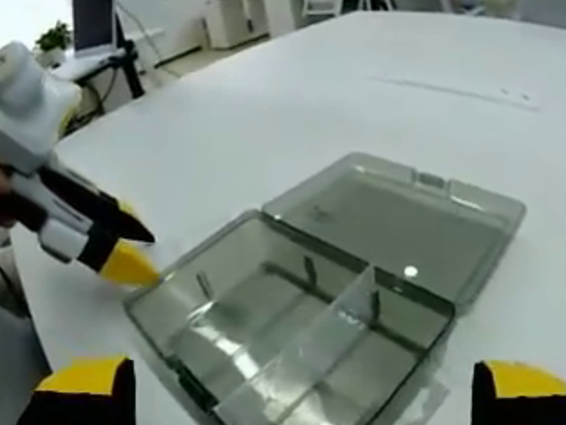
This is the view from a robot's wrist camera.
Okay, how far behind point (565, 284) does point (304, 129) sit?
27.0 cm.
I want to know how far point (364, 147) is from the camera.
41.1 cm.
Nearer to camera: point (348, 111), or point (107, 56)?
Point (348, 111).
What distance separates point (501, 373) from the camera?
11.9 cm.
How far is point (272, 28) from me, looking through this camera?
386.8 cm.
